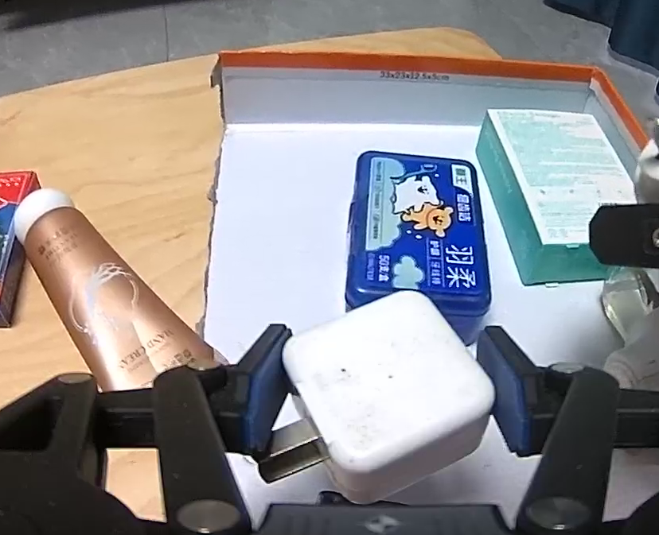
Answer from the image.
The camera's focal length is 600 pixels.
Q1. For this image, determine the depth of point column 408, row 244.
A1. Maybe 0.245 m.

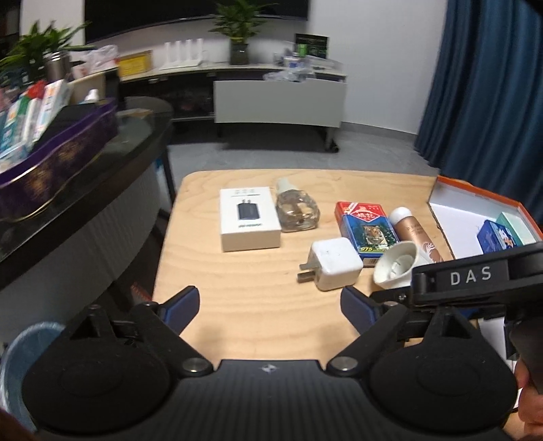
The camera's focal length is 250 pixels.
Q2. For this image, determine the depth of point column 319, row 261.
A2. Maybe 0.216 m.

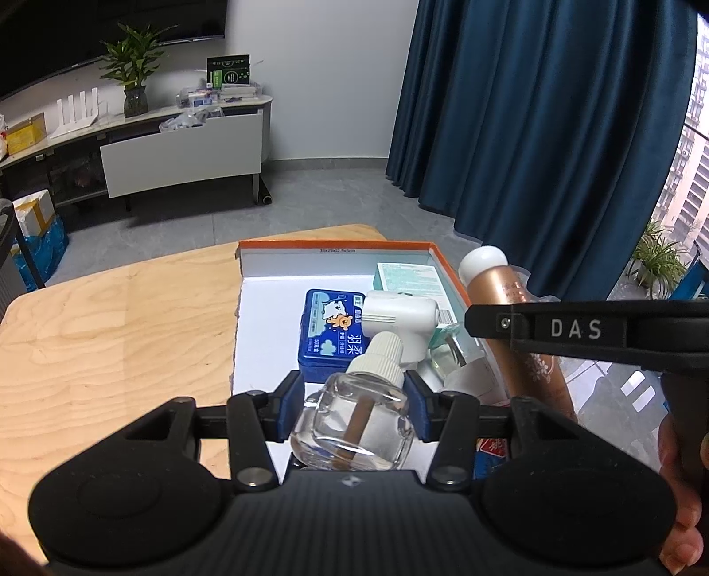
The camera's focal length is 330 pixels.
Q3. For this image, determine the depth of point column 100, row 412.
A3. Maybe 0.217 m.

